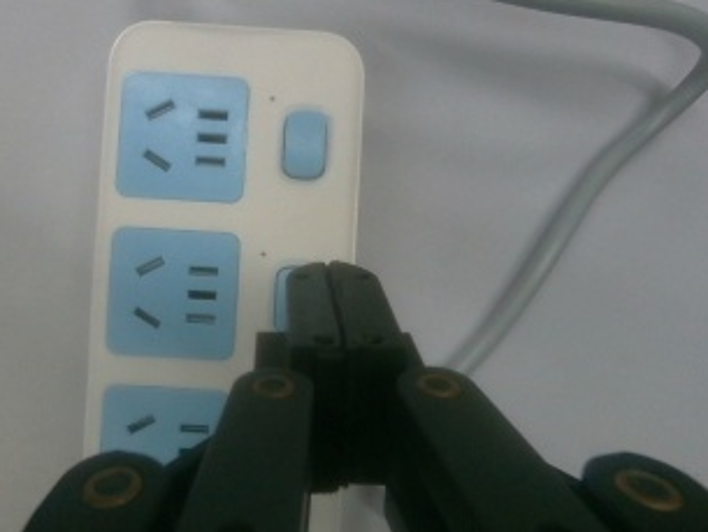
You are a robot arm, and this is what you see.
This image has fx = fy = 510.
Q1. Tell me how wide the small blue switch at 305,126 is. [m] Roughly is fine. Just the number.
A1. 0.01

